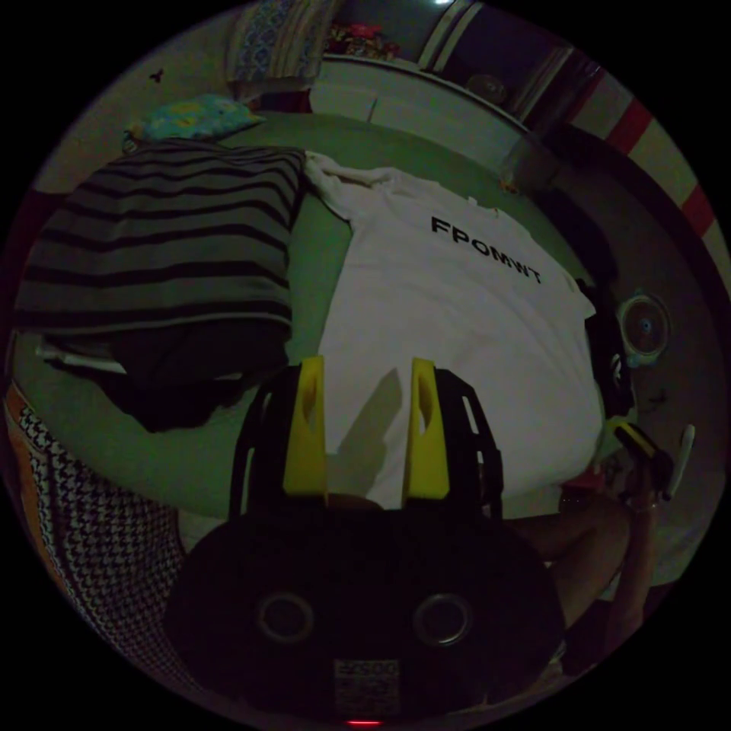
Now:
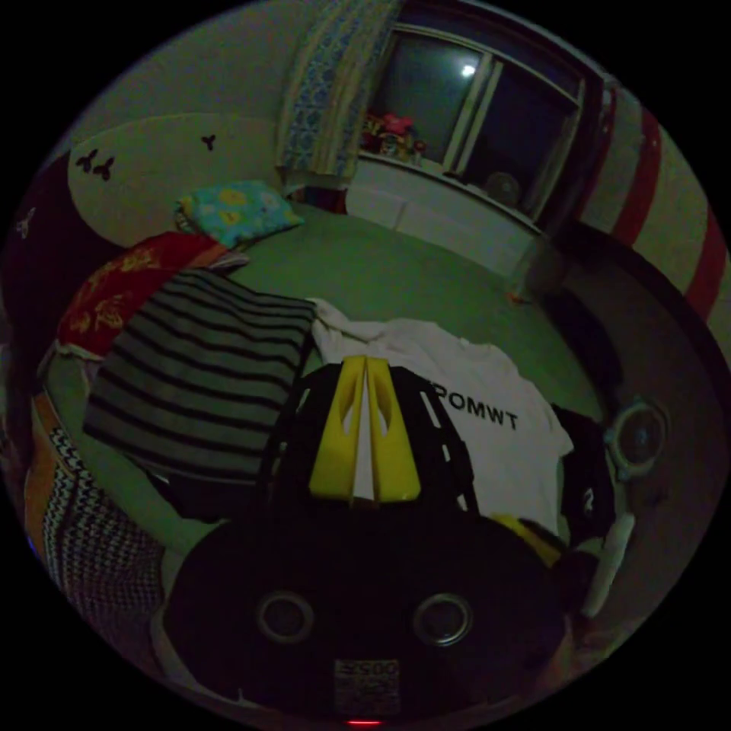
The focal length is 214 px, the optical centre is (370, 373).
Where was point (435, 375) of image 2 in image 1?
[452, 220]
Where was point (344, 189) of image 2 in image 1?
[307, 89]
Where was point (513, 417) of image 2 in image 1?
[536, 274]
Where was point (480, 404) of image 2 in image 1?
[503, 255]
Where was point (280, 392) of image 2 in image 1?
[281, 202]
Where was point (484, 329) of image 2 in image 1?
[486, 199]
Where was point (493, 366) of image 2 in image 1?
[505, 227]
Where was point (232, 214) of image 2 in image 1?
[187, 120]
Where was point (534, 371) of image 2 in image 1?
[541, 245]
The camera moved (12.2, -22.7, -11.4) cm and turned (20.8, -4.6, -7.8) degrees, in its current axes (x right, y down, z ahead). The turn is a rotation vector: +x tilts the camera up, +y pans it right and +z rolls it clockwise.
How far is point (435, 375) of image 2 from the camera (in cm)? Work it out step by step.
Match in image 1: (452, 220)
Lens distortion: too large to triangulate
Estimated depth ≈ 77.4 cm
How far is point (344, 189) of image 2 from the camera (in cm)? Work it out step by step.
Match in image 1: (307, 89)
Lens distortion: too large to triangulate
Estimated depth ≈ 174.6 cm
